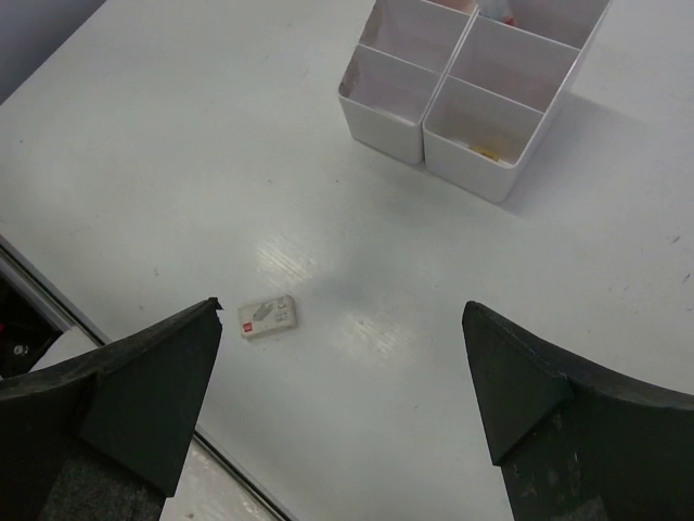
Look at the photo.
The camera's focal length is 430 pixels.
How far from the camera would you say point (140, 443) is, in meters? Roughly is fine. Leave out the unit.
0.10
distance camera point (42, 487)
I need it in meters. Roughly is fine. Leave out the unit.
0.07
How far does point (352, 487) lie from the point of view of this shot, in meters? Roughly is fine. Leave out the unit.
0.36
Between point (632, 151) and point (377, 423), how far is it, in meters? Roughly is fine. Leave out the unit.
0.36
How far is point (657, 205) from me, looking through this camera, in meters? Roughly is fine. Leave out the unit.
0.40
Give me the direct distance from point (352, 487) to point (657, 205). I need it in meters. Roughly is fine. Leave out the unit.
0.38
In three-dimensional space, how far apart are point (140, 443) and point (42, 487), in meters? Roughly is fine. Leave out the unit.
0.03
